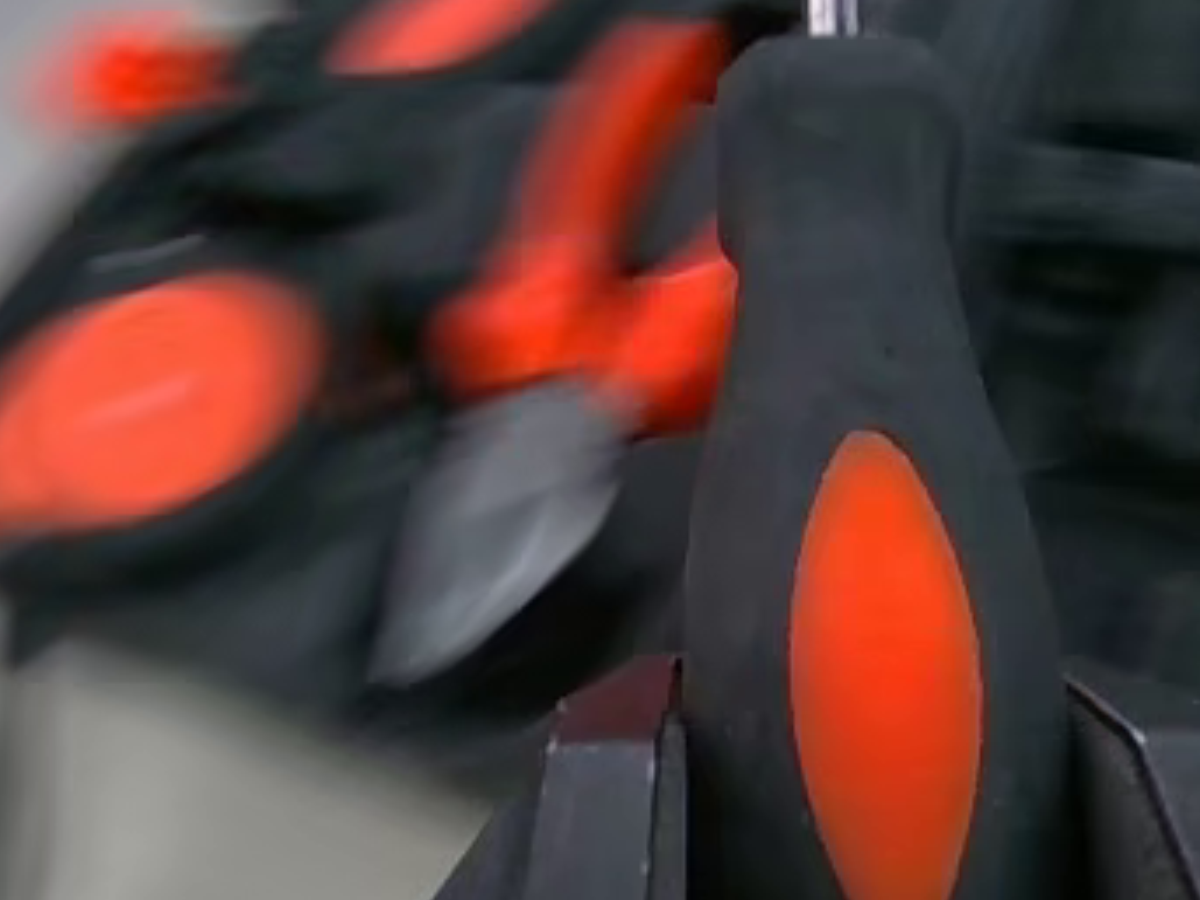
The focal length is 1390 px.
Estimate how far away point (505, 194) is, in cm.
22.8
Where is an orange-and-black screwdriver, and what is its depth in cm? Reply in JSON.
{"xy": [872, 681], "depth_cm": 7.5}
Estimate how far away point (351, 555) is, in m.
0.194
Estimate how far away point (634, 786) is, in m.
0.070
